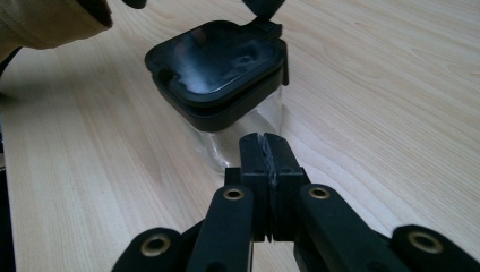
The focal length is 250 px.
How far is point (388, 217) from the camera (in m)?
0.174
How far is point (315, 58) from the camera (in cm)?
28.2
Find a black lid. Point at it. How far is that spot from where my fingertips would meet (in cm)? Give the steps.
Where the fingertips would meet: at (259, 150), depth: about 11.2 cm
Black lid: at (217, 67), depth: about 15.3 cm
Forward = object depth - fingertip depth = 15.3 - 11.2 = 4.1 cm
Right of the fingertips: about -2.2 cm
Down from the fingertips: about -4.9 cm
Distance = sqrt(forward^2 + right^2 + down^2) = sqrt(4.1^2 + (-2.2)^2 + (-4.9)^2) = 6.8 cm
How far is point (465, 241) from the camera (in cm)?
15.9
